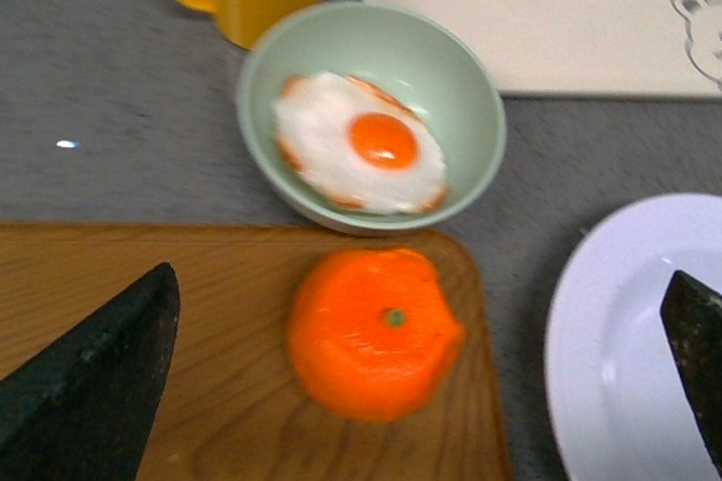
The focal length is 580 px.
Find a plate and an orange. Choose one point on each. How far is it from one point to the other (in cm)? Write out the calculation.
Plate: pixel (635, 456), depth ~ 27.8 cm
Orange: pixel (375, 337), depth ~ 22.5 cm
Difference across the image ~ 14.5 cm
Depth difference = 27.8 - 22.5 = 5.3 cm
Distance = sqrt(difference across the image**2 + depth difference**2) = sqrt(14.5**2 + 5.3**2) = 15.4 cm
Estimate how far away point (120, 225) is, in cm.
28.4
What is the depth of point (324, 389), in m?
0.228
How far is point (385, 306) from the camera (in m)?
0.230
